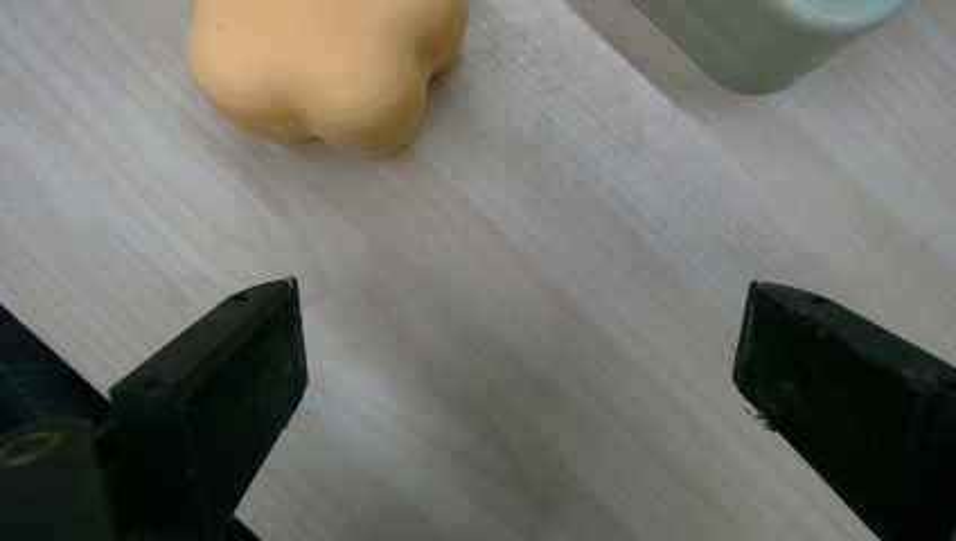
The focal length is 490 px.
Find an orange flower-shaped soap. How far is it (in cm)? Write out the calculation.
Pixel: (314, 68)
Endpoints: (195, 76), (429, 76)
Size in the image = 429 - 195 = 234 px
Real size ~ 5.0 cm
Distance = focal length * real size / size in the image = 490 * 5.0 / 234 = 10.5 cm
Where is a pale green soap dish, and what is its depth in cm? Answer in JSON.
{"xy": [754, 41], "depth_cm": 11.8}
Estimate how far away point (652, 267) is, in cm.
13.8
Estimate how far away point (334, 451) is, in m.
0.137
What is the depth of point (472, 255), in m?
0.137
